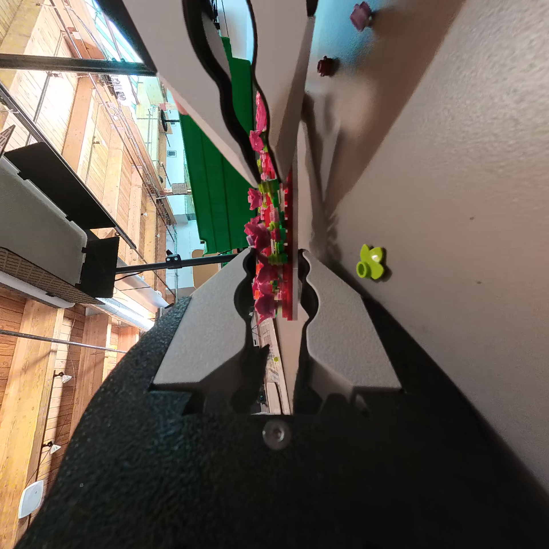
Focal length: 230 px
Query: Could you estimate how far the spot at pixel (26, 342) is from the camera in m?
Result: roughly 2.80 metres
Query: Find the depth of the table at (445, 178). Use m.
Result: roughly 0.06 metres
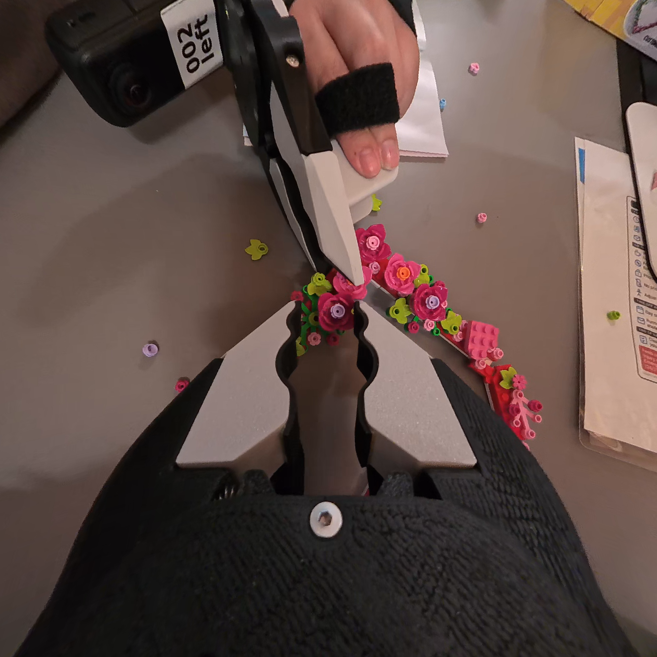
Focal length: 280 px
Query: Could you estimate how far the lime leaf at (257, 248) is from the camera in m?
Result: roughly 0.19 metres
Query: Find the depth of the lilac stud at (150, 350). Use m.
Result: roughly 0.16 metres
